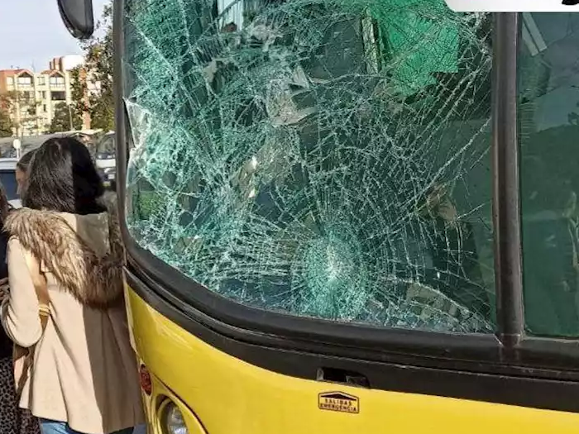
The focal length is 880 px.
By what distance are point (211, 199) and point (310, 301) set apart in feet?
1.58

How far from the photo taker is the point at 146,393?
2.46 m

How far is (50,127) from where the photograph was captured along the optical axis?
71.7 metres

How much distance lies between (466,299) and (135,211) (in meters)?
1.08

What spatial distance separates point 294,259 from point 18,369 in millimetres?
1497

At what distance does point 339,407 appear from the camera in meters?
1.82

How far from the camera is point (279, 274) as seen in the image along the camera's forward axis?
2168mm

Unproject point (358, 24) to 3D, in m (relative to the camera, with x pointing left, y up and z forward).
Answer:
(-0.16, 0.45, 2.06)

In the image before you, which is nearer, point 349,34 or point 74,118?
point 349,34

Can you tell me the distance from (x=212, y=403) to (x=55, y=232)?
1018mm

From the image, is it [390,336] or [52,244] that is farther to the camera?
[52,244]

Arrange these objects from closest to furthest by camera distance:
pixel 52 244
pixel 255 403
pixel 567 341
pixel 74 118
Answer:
pixel 567 341
pixel 255 403
pixel 52 244
pixel 74 118

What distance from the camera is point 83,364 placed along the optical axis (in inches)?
115

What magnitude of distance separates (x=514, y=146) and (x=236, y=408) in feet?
2.78

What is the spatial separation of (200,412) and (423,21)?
1.04m

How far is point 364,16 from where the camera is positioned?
6.71 ft

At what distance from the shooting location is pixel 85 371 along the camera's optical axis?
2918 millimetres

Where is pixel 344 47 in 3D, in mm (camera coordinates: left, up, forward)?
(-128, 399, 2084)

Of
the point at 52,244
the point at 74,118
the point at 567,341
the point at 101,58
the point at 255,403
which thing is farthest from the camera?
the point at 74,118

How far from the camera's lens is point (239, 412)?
2.00m

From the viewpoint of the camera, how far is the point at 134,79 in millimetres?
2551

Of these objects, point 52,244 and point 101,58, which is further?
point 101,58

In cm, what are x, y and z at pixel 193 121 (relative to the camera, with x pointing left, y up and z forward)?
(27, 27, 244)
